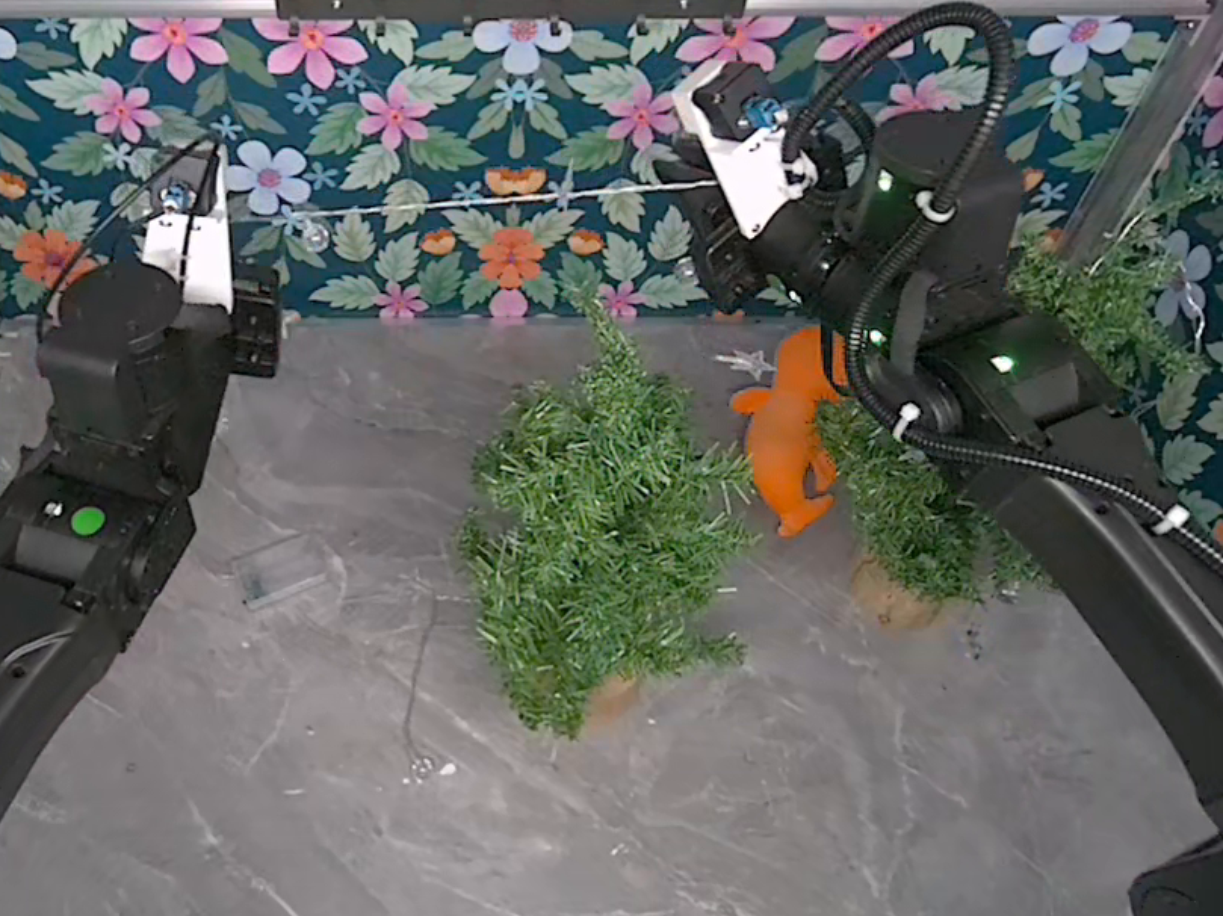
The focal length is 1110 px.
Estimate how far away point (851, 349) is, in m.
0.556
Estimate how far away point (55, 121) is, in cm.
105.2
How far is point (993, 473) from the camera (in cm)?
51.2
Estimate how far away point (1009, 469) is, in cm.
48.5
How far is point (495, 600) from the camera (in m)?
0.742
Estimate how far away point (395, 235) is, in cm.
117.5
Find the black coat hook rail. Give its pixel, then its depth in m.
(289, 8), 0.936 m
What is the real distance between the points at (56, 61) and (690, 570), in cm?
72.9
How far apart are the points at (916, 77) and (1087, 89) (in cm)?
16.2
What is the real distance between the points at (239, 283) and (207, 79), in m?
0.486
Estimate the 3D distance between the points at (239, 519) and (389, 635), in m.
0.196
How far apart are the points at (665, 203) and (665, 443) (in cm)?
53.6
